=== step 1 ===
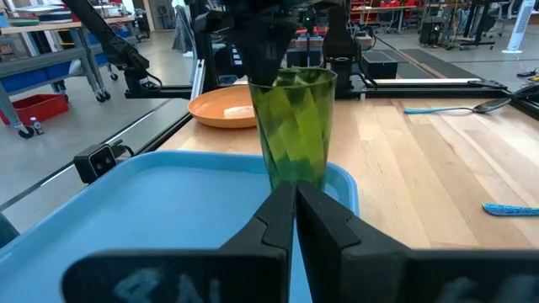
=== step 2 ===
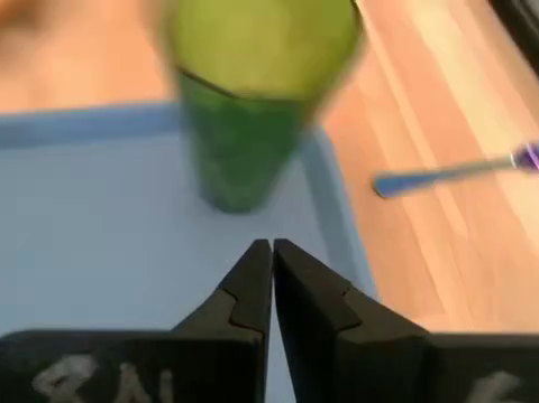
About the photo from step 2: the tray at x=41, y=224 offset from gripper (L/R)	15.3 cm left
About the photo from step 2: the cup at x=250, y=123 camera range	16.3 cm
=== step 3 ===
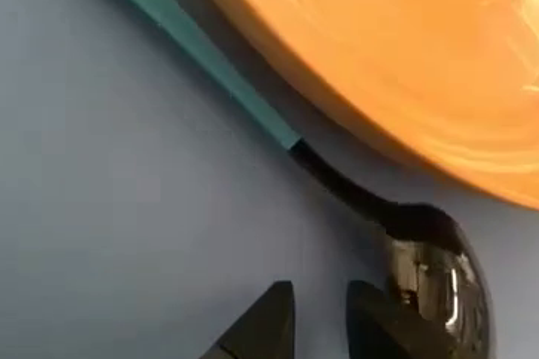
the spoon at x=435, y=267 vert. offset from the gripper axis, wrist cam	0.5 cm up
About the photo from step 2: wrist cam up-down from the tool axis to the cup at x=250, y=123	3.1 cm up
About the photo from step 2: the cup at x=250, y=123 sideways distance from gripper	0.2 cm left
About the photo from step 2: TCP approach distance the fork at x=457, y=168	21.3 cm
